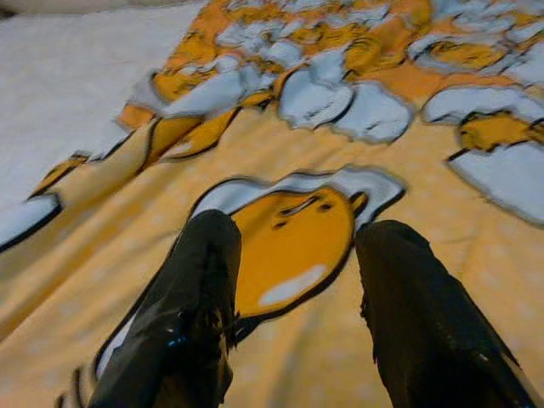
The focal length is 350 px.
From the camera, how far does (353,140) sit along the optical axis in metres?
0.370

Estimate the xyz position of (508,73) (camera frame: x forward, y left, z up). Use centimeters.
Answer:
(47.1, -32.5, 17.7)

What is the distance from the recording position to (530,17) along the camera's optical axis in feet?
2.192

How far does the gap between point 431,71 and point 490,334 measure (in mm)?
518

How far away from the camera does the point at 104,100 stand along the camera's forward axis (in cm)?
54.8

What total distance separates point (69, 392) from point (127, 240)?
0.352 ft

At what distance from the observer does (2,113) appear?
546mm

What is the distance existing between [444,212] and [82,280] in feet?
0.943

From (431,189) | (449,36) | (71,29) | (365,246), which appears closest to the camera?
(365,246)

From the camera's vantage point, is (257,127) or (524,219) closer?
(524,219)

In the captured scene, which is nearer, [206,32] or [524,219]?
[524,219]

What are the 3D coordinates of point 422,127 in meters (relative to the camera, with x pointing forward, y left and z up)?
(0.377, -0.165, 0.082)

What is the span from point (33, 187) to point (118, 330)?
0.244 metres

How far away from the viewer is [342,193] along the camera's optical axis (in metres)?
0.301

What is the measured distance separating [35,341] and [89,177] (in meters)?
0.134

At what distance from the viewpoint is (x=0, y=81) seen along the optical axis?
660mm

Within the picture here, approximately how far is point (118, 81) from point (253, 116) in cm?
34.3

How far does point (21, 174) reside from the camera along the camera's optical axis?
16.07 inches

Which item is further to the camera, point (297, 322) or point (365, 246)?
point (297, 322)

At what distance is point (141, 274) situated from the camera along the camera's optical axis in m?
0.258

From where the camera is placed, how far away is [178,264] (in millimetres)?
69

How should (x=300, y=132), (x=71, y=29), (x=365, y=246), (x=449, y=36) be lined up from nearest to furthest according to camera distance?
(x=365, y=246) < (x=300, y=132) < (x=449, y=36) < (x=71, y=29)

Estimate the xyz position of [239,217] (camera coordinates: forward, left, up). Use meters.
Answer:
(0.287, 0.027, -0.013)
